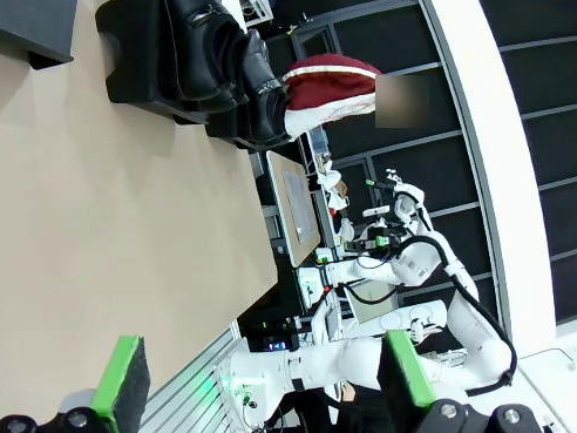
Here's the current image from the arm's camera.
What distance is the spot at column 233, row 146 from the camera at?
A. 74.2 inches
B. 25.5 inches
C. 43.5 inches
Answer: C
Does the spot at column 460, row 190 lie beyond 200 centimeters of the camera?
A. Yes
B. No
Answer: A
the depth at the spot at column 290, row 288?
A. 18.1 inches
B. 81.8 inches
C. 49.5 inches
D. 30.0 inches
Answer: B
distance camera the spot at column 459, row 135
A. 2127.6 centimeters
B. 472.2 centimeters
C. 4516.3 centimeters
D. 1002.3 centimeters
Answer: B
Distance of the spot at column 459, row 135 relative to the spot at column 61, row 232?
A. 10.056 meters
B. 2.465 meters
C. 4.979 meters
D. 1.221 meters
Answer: C
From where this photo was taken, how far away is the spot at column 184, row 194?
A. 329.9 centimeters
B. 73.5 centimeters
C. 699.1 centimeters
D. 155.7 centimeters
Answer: B
